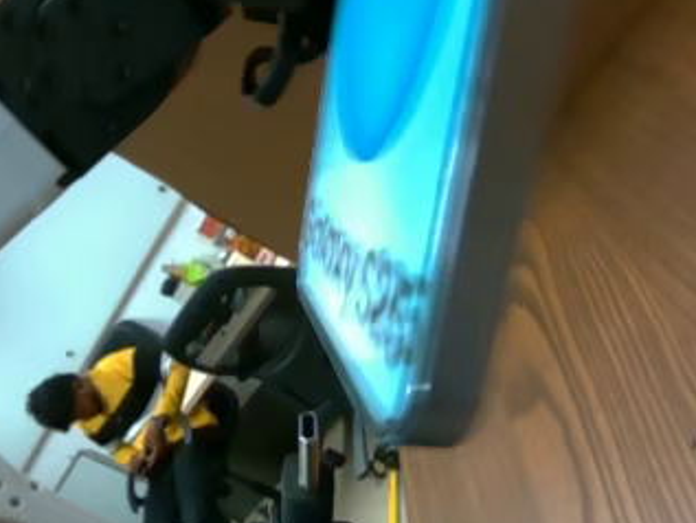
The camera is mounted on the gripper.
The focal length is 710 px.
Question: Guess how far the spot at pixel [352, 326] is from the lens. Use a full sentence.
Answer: The spot at pixel [352, 326] sits 0.084 meters from the camera.

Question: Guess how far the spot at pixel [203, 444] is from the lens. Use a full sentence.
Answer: The spot at pixel [203, 444] sits 2.352 meters from the camera.

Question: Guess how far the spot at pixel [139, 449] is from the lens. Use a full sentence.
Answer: The spot at pixel [139, 449] sits 2.524 meters from the camera.

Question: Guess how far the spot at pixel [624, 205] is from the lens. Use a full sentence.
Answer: The spot at pixel [624, 205] sits 0.603 meters from the camera.

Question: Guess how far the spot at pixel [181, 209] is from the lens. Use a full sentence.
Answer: The spot at pixel [181, 209] sits 2.371 meters from the camera.

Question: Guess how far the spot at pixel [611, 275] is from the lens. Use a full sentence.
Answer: The spot at pixel [611, 275] sits 0.568 meters from the camera.

